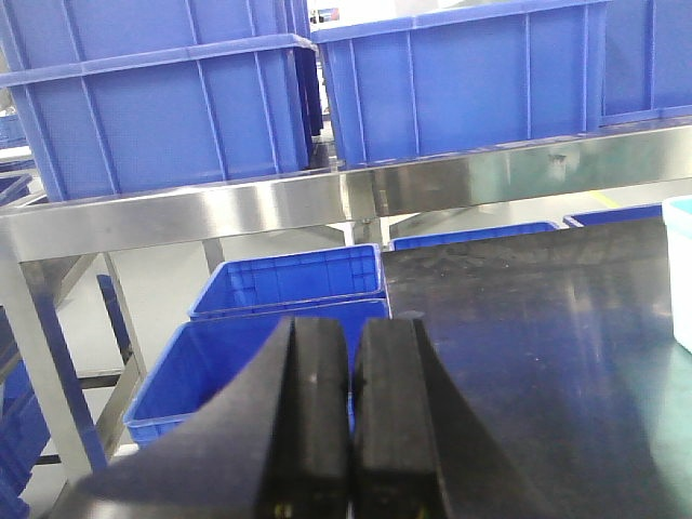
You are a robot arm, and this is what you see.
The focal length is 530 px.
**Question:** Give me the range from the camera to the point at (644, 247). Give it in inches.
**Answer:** 21.7 inches

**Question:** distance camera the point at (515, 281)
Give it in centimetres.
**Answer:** 51.4 centimetres

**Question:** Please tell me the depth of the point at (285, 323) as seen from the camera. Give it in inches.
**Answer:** 4.5 inches

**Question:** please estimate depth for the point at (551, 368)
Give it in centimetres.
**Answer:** 37.6 centimetres

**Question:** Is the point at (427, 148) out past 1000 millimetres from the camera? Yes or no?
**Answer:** no

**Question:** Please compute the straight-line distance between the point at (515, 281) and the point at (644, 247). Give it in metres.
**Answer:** 0.154 metres

